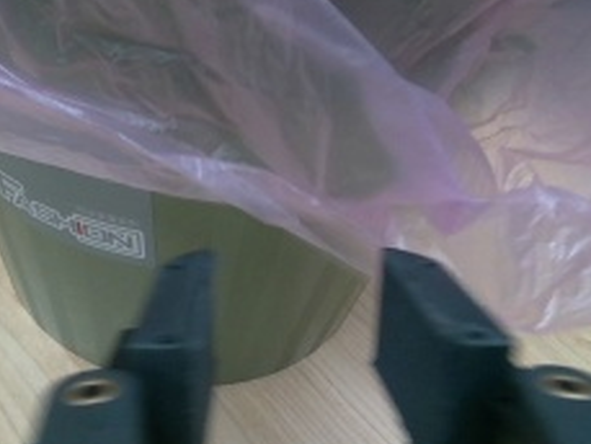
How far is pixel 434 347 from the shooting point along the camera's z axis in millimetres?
81

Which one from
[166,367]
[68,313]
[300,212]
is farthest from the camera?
[68,313]

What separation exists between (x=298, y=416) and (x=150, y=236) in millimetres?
97

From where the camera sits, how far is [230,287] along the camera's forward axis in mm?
168

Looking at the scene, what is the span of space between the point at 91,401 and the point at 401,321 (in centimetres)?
5.0

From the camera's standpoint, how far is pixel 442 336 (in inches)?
3.08

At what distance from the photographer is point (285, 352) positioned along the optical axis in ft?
0.687

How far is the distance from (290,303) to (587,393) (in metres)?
0.120

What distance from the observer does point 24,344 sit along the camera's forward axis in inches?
7.97

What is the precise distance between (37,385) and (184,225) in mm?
96

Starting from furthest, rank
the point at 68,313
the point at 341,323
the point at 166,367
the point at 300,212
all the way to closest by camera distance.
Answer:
the point at 341,323 → the point at 68,313 → the point at 300,212 → the point at 166,367

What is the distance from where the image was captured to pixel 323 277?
0.184m

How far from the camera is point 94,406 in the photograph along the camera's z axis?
0.212ft

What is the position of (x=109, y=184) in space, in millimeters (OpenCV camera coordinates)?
(-47, -9, 139)

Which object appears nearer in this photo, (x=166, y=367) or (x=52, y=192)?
(x=166, y=367)

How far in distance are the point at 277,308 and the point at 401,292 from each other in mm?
95

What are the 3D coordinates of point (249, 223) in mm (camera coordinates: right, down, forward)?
(-13, 0, 151)

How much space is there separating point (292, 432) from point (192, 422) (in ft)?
0.448

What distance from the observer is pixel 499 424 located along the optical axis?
0.256 ft

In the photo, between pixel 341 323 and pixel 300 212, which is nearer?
pixel 300 212

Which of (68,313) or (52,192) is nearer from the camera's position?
(52,192)

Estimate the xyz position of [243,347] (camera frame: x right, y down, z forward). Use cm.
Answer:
(-1.8, 4.4, 19.4)

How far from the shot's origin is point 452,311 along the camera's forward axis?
3.33 inches
